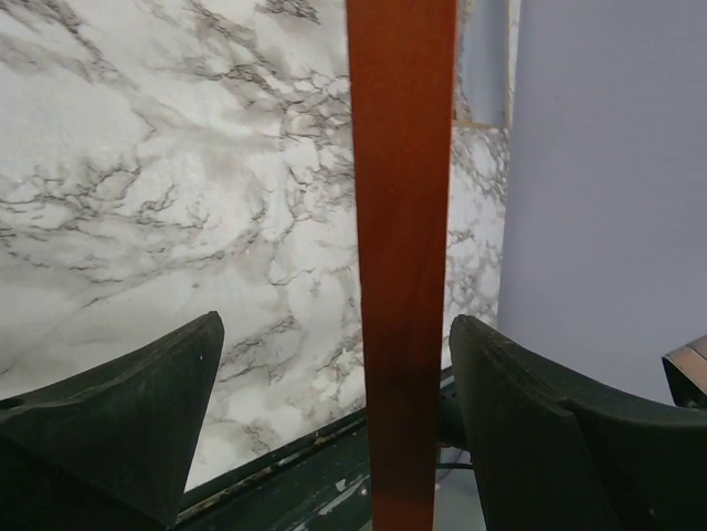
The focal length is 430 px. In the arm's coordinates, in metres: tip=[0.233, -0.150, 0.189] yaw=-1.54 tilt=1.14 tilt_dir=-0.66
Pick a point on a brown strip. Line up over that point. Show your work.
Brown strip: pixel (401, 39)
Spot straight below the gripper: (102, 287)
Offset right in the picture ≈ -0.051 m (measured in the arm's xy plane; from this camera angle, the point appears right of the landing spot)
Offset up in the picture ≈ 0.064 m
Picture right, in the arm's axes = (cos(yaw), sin(yaw)) = (cos(-1.54), sin(-1.54)) = (0.031, -1.000)
Picture up, in the arm's axes = (-sin(yaw), cos(yaw)) = (1.000, 0.031)
Move = offset right × picture right + offset up × picture up = -0.051 × (0.031, -1.000) + 0.064 × (1.000, 0.031) = (0.062, 0.053) m
Target = tip + move = (0.233, -0.150) + (0.062, 0.053) = (0.295, -0.097) m
Distance to move = √(0.062² + 0.053²) = 0.082 m
Lined up before moving (within 0.02 m)? 0.082 ≥ 0.02, so no
